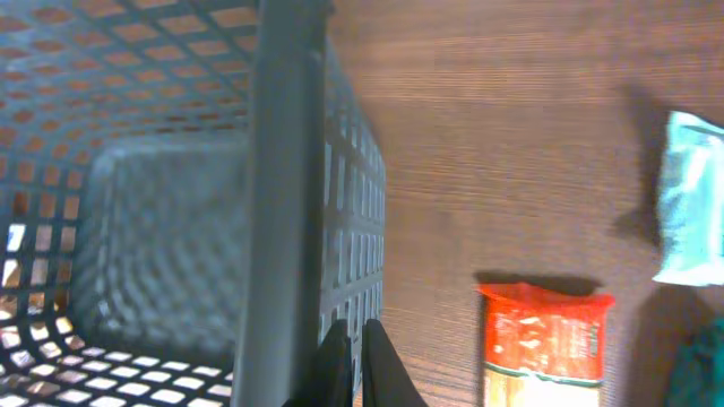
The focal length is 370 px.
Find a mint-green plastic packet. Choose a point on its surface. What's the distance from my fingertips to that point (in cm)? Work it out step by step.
Where the fingertips would meet: at (357, 337), depth ≈ 9.5 cm
Mint-green plastic packet: at (692, 170), depth ≈ 25.5 cm
Forward = object depth - fingertip depth = 25.5 - 9.5 = 16.0 cm
Right of the fingertips ≈ 23.4 cm
Down from the fingertips ≈ -5.7 cm
Distance = √(forward² + right² + down²) = √(16.0² + 23.4² + (-5.7)²) = 28.9 cm
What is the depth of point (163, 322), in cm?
39.2
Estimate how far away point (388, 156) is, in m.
0.367
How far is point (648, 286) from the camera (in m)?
0.289
